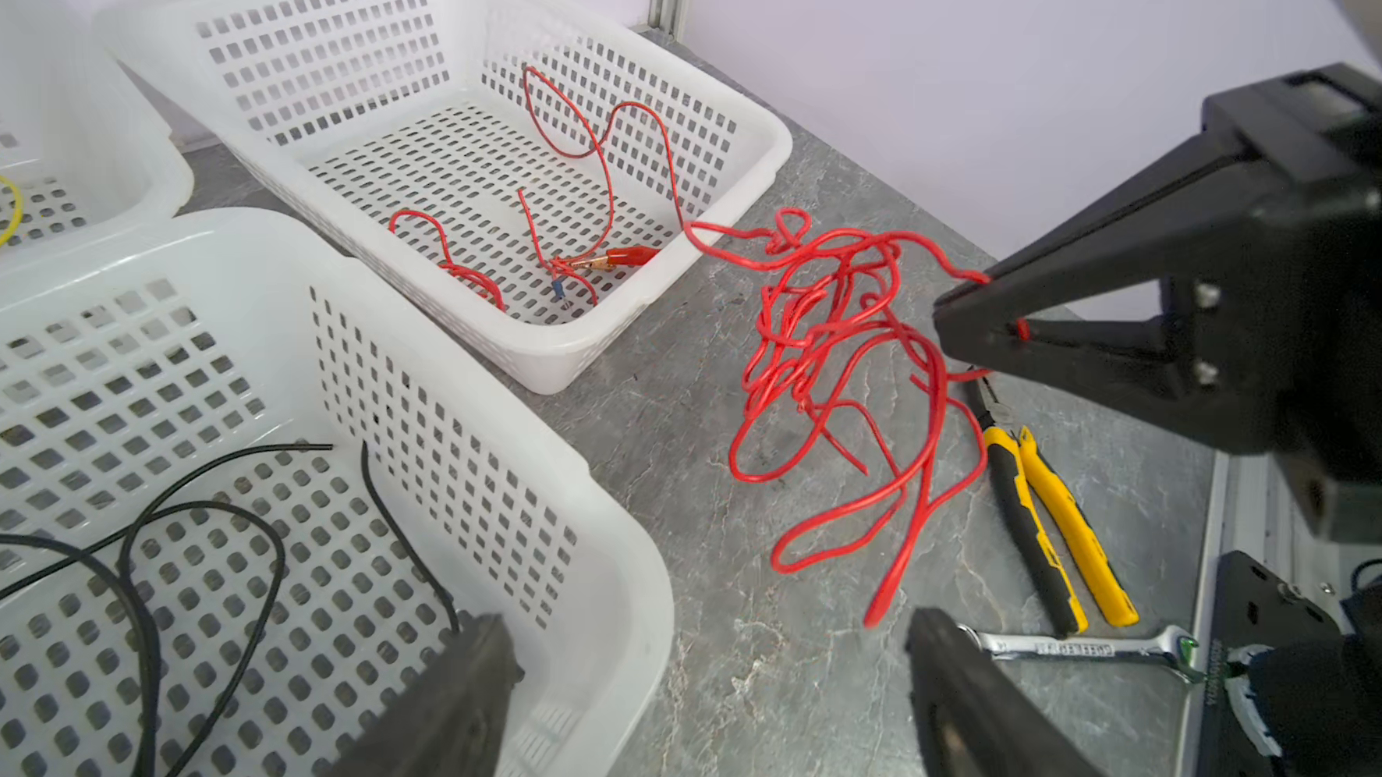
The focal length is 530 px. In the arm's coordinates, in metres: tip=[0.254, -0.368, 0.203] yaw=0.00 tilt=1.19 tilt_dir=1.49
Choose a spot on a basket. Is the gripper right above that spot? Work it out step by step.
Basket: pixel (121, 363)
Going straight down, the gripper lands at: (642, 723)
Gap right in the image ≈ -0.221 m
Gap up in the image ≈ 0.116 m
Image right, in the arm's axes = (cos(yaw), sin(yaw)) = (cos(0.00), sin(0.00)) = (1.000, 0.000)
Image up, in the arm's axes = (-sin(yaw), cos(yaw)) = (0.000, 1.000)
Move = gap right · image right + gap up · image up = -0.221 · (1.000, 0.000) + 0.116 · (0.000, 1.000) = (-0.221, 0.116) m
Target = tip + move = (0.254, -0.368) + (-0.221, 0.116) = (0.033, -0.252) m
Distance to move = √((-0.221)² + 0.116²) = 0.250 m
Lined up (within 0.02 m)? 0.250 ≥ 0.02, so no
